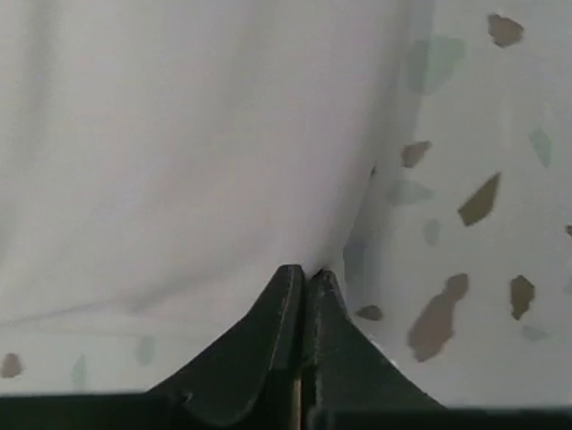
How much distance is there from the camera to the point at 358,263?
0.179 m

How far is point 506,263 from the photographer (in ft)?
0.547

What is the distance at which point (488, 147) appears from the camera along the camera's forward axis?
16.3 cm

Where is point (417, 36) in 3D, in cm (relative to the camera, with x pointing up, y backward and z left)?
(5.3, -16.4, -3.9)

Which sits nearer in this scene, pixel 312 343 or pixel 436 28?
pixel 312 343

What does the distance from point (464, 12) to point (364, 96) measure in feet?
0.124

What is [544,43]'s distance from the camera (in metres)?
0.155

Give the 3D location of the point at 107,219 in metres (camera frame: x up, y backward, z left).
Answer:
(-0.001, -0.199, 0.060)

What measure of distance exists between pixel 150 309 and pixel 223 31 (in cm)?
9.5

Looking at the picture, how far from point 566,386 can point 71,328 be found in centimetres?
16.5

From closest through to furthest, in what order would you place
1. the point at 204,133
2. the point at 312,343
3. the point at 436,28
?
the point at 312,343, the point at 436,28, the point at 204,133

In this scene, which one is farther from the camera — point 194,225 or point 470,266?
point 194,225

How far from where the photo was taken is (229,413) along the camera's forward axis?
0.221ft

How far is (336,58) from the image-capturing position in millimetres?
171

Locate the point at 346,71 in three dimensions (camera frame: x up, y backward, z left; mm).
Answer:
(43, -170, -18)

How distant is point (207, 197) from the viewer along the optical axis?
18.8cm

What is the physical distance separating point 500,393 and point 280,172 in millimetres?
96

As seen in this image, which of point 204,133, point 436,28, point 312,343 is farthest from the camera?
point 204,133

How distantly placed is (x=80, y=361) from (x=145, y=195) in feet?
0.219

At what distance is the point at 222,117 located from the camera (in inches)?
7.20

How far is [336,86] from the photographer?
17.1cm

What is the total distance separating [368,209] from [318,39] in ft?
0.177

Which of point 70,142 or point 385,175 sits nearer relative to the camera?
point 385,175
